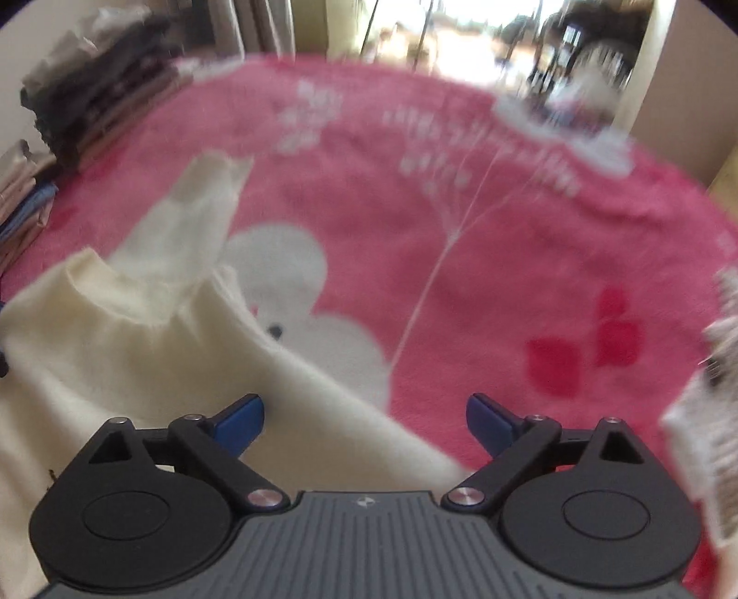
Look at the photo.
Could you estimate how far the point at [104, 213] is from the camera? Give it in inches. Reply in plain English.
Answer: The distance from the camera to the point at [104, 213] is 11.7 inches.
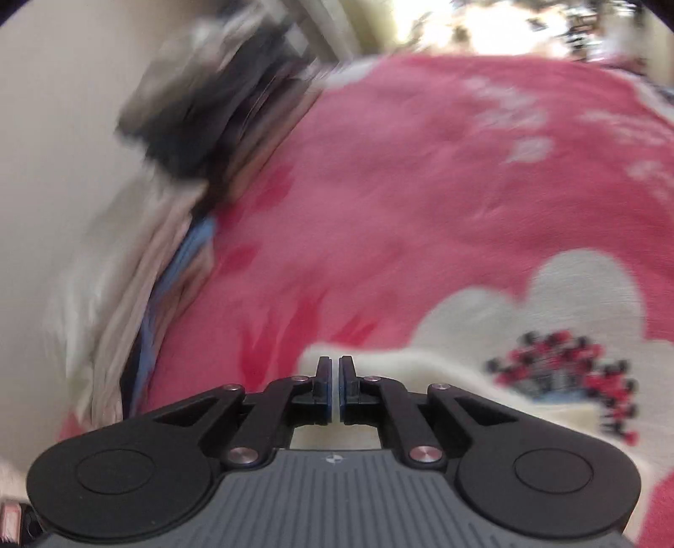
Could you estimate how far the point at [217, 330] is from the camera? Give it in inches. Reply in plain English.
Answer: The distance from the camera to the point at [217, 330] is 11.3 inches.
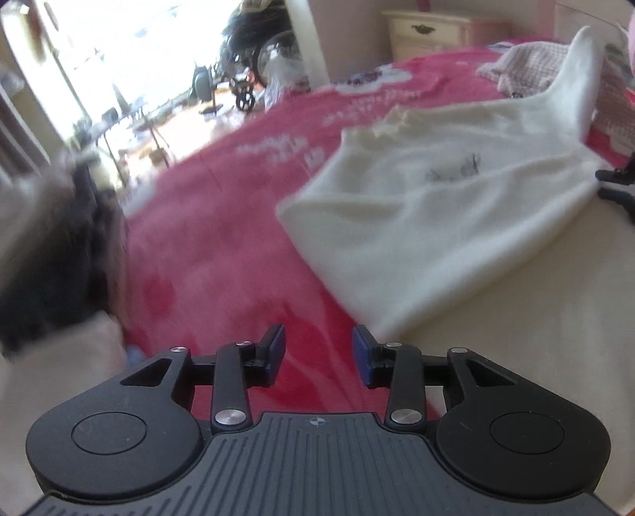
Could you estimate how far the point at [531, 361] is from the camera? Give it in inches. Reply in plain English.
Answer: The distance from the camera to the point at [531, 361] is 7.5 inches.
